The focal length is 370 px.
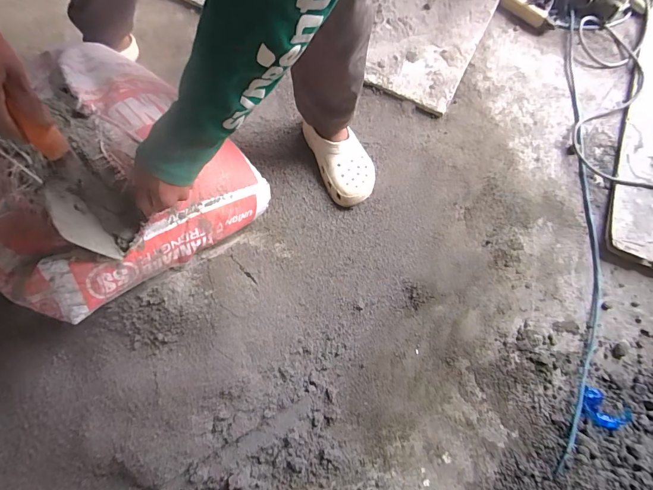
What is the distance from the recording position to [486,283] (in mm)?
803

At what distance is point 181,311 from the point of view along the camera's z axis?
0.604 m

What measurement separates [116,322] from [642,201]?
109.4 cm

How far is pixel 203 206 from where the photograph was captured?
1.917 ft

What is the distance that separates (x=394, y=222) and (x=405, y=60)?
43.6 cm

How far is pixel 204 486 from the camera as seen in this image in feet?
2.178

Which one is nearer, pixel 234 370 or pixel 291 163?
pixel 234 370

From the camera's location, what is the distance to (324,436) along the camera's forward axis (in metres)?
0.700

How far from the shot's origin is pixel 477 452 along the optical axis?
707mm

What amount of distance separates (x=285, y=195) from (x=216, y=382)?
1.309 feet

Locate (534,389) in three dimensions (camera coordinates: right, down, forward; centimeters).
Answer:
(42.2, 29.2, 74.3)

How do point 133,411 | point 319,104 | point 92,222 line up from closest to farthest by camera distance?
point 92,222
point 133,411
point 319,104

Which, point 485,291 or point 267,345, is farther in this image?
point 485,291

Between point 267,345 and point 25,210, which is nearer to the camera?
point 25,210

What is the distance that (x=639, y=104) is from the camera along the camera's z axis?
0.939m

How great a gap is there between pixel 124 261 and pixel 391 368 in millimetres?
526

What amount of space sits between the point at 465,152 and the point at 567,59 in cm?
39.7

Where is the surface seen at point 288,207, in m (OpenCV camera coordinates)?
(-0.083, -0.080, 0.791)

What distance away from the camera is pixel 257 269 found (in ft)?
2.247

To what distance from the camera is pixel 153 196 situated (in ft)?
1.564

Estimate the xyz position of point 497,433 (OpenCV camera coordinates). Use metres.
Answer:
(0.335, 0.369, 0.719)

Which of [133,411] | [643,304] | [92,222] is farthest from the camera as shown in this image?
[643,304]

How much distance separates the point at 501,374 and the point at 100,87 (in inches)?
35.59
